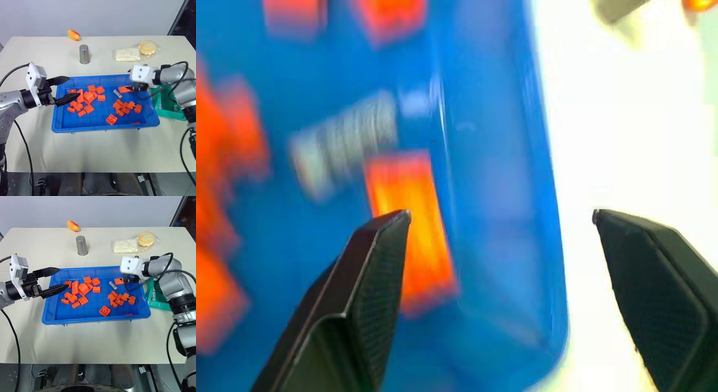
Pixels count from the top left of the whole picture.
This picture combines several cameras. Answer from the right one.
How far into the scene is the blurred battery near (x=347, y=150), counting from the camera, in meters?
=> I'd say 0.141 meters.
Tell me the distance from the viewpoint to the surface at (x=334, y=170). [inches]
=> Looks like 5.4 inches.
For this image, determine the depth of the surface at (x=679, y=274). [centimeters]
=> That's 6.3 centimeters.
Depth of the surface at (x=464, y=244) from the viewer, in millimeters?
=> That's 165 millimeters.
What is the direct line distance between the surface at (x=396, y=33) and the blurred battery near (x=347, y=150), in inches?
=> Approximately 2.8 inches.
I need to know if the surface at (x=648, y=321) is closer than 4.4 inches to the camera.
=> Yes
